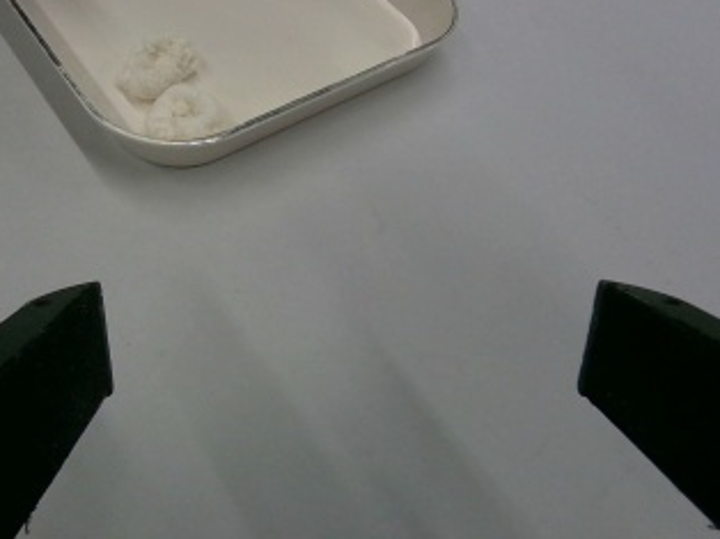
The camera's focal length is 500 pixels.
### A vertical line starts at the photo's centre and slides sideways. To reach a side edge without ever crossing the white puff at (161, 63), which way should it slide, right or left?
[a] left
[b] right
b

### Would pulling the white puff to the left bring it closer to the centre of the photo?
[a] no
[b] yes
a

